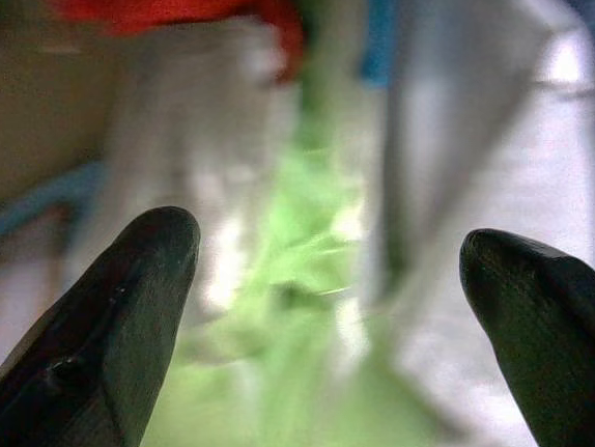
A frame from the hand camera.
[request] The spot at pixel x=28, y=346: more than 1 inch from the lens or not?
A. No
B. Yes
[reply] B.
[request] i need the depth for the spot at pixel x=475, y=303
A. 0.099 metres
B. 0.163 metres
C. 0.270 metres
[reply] A.
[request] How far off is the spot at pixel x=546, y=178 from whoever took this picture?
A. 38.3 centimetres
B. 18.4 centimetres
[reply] B.
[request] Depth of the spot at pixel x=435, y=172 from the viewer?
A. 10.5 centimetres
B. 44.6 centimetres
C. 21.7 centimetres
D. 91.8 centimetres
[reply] C.
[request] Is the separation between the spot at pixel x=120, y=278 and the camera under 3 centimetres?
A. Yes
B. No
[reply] B.
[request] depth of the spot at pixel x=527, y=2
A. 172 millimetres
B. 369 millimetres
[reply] A.
